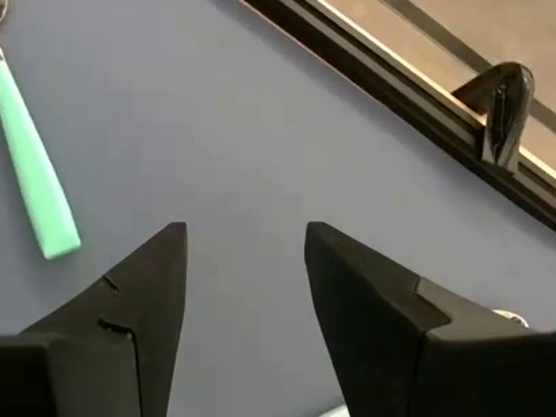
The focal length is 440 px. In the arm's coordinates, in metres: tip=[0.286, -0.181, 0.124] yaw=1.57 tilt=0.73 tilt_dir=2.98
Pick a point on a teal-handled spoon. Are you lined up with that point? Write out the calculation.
Teal-handled spoon: pixel (8, 133)
Spot straight below the gripper: (202, 296)
Offset right in the image ≈ -0.103 m
Offset up in the image ≈ 0.078 m
Image right, in the arm's axes = (cos(yaw), sin(yaw)) = (cos(1.57), sin(1.57)) = (0.001, 1.000)
Image up, in the arm's axes = (-sin(yaw), cos(yaw)) = (-1.000, 0.001)
Move = offset right · image right + offset up · image up = -0.103 · (0.001, 1.000) + 0.078 · (-1.000, 0.001) = (-0.078, -0.103) m
Target = tip + move = (0.286, -0.181) + (-0.078, -0.103) = (0.208, -0.284) m
Distance to move = √((-0.078)² + (-0.103)²) = 0.129 m
Lined up (within 0.02 m)? 0.129 ≥ 0.02, so no
